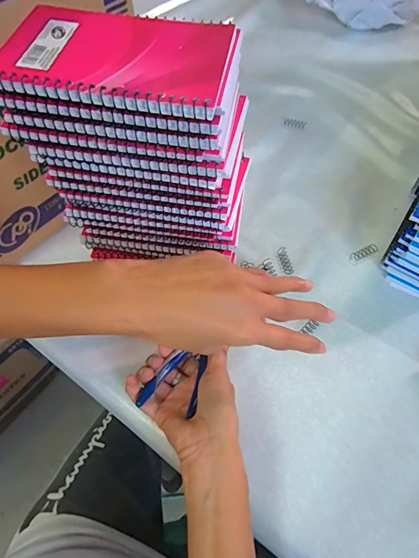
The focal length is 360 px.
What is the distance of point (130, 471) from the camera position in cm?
54.9

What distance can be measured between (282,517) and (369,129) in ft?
1.925

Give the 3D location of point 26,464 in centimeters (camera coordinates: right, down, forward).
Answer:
(-57.9, 58.8, 116.7)

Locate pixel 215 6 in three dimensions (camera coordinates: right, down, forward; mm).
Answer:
(14, -610, 812)

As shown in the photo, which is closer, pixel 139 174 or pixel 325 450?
pixel 139 174

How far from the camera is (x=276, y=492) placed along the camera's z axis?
1.116 ft

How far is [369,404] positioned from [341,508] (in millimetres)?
103

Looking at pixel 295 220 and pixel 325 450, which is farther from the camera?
pixel 295 220

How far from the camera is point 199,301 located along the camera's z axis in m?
0.234

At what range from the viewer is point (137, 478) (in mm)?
546

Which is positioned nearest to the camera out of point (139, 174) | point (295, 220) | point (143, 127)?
point (143, 127)

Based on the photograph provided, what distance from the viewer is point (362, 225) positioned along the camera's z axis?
0.503 meters

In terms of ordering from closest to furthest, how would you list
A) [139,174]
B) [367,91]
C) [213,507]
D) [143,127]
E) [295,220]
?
[143,127] < [139,174] < [213,507] < [295,220] < [367,91]

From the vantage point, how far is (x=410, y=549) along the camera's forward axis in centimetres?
31.3

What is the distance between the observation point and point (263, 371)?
0.399 meters

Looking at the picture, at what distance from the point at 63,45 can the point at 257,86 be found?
1.695 ft

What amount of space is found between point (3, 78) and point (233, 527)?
335mm

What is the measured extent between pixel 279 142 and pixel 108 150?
43.2cm

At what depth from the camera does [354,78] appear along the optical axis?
2.242ft

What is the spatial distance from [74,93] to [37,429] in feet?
4.094

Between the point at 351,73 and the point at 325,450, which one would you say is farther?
the point at 351,73

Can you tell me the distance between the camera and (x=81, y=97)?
19.6 cm

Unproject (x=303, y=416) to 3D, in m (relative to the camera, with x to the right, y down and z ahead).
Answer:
(0.098, 0.143, 0.374)
